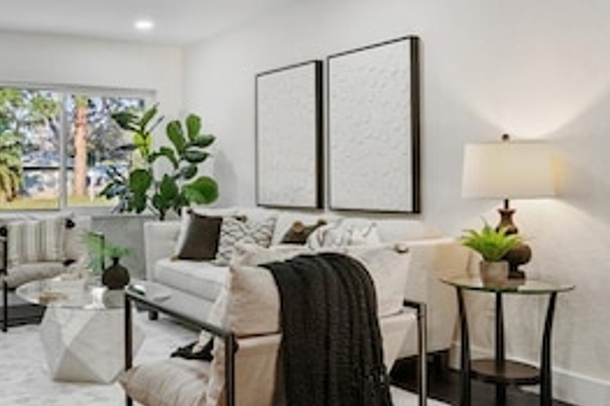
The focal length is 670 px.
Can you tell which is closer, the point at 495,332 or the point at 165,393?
the point at 165,393

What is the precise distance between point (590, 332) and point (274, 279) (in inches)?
87.6

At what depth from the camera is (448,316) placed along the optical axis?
4.17 m

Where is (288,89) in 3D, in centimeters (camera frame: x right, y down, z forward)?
(-16, -95, 555)

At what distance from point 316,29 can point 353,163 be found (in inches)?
46.2

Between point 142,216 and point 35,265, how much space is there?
63.5 inches

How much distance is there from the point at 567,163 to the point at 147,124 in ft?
14.0

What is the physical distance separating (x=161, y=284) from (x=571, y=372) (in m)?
3.00

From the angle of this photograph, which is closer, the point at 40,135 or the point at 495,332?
the point at 495,332

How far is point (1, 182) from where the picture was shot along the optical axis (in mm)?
6029

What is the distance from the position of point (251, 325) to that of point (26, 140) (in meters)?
4.91

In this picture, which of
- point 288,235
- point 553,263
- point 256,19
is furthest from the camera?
point 256,19

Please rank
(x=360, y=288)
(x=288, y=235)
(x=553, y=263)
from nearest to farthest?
(x=360, y=288) → (x=553, y=263) → (x=288, y=235)

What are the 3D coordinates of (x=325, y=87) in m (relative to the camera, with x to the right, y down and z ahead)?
(0.14, -0.91, 5.26)

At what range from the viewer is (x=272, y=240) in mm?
5104

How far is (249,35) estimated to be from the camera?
6096mm

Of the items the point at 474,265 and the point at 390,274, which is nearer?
the point at 390,274

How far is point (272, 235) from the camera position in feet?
16.8

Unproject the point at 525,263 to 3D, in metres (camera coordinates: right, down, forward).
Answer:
(1.13, 0.31, 3.73)

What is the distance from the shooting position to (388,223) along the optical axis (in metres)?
4.45

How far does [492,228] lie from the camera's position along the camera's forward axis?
4.05 meters

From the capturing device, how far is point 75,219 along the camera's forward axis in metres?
5.79

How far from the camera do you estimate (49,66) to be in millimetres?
6205
